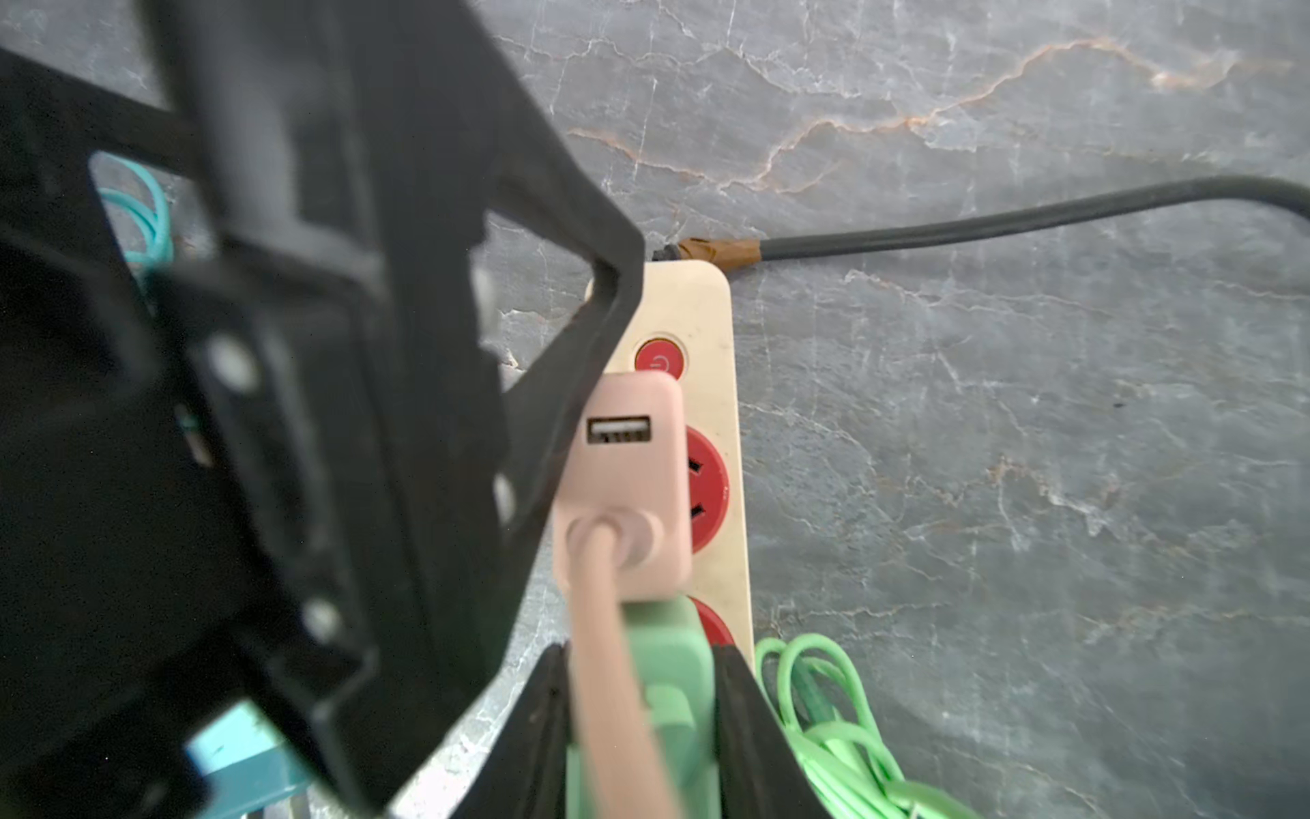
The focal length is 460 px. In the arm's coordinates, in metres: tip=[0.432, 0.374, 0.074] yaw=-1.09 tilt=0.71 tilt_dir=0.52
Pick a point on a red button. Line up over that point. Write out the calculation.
Red button: pixel (657, 356)
Where the gripper would land: (642, 668)
Error right in the image ≈ 0.002 m
Error up in the image ≈ 0.073 m
Image right, in the arm's axes = (cos(yaw), sin(yaw)) = (cos(-1.09), sin(-1.09)) = (0.462, -0.887)
Image up, in the arm's axes = (-sin(yaw), cos(yaw)) = (0.887, 0.462)
Move = error right · image right + error up · image up = 0.002 · (0.462, -0.887) + 0.073 · (0.887, 0.462) = (0.066, 0.032) m
New position = tip + move = (0.432, 0.374) + (0.066, 0.032) = (0.498, 0.406) m
Length of the move = √(0.066² + 0.032²) = 0.073 m
Lined up already (within 0.02 m)? 0.073 ≥ 0.02, so no
